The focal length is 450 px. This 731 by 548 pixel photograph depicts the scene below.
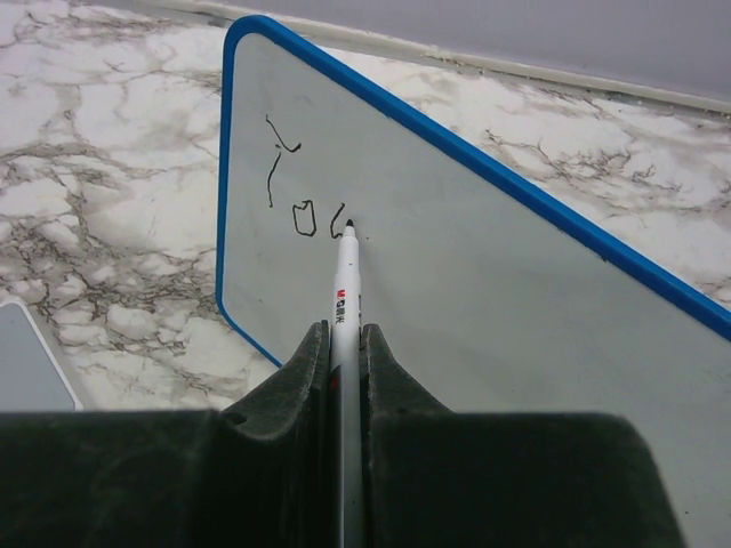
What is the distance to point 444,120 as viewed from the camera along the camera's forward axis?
447 millimetres

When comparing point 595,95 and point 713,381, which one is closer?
point 713,381

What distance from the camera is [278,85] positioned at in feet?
0.57

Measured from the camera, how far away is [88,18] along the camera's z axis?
1.538 feet

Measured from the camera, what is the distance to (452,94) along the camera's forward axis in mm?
465

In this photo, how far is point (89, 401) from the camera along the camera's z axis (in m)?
0.30

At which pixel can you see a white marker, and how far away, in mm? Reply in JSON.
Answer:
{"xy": [345, 292], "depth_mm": 155}

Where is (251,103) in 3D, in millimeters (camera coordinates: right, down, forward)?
(-49, -73, 187)

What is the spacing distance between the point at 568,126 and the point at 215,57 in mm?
372

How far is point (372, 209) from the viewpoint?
18.0 centimetres

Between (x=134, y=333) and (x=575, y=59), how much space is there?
1.722ft

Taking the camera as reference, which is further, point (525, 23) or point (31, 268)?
point (525, 23)

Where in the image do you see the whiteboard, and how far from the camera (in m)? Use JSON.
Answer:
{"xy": [491, 308], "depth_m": 0.171}

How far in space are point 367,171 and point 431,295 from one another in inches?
2.22

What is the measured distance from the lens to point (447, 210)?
15.8 cm

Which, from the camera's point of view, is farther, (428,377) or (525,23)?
(525,23)

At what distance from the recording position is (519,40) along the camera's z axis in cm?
49.1

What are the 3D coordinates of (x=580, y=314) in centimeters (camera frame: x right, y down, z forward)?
(7.1, 1.2, 14.9)

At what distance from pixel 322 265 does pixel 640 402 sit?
14.2cm
